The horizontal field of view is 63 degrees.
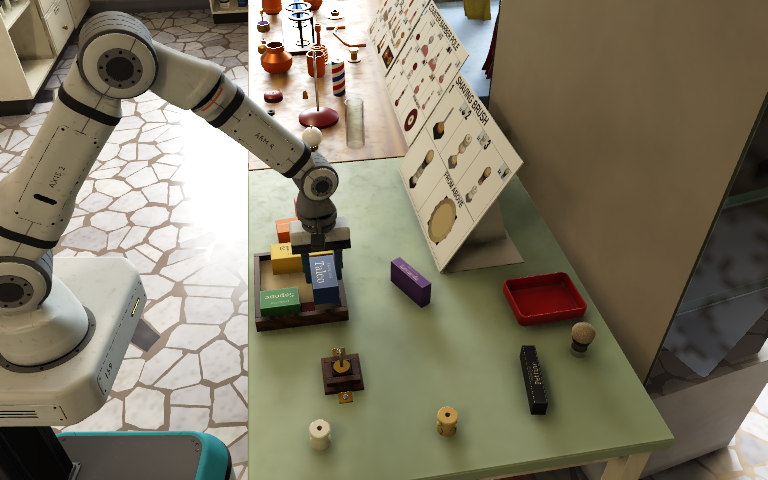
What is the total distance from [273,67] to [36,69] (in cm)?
236.6

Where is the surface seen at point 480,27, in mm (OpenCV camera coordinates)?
(379, -835, 2442)

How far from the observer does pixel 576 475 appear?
5.894 ft

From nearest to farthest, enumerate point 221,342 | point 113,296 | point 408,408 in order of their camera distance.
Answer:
point 408,408 < point 113,296 < point 221,342

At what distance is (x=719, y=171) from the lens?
1.10 m

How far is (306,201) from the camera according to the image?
3.612 ft

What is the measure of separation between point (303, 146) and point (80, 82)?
1.135ft

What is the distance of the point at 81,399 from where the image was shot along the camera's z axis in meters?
1.04

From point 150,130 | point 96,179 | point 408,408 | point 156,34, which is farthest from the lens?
point 156,34

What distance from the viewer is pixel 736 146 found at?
105.2 cm

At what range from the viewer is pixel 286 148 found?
1.01m

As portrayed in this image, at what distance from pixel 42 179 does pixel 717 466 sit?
1889 millimetres

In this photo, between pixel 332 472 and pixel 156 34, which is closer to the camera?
pixel 332 472

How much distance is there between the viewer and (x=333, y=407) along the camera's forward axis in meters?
1.08

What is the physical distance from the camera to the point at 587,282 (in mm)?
1570

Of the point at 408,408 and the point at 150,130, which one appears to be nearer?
the point at 408,408

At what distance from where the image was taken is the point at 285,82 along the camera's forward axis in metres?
2.06

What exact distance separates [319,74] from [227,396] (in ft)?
3.61

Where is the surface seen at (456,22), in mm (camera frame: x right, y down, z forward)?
(290, -870, 2483)

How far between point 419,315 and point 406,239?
24.0 centimetres

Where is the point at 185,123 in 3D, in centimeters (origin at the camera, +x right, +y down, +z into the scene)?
(-108.5, -63.7, 339.5)

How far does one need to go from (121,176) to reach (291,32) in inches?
47.77

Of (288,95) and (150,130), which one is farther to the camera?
(150,130)
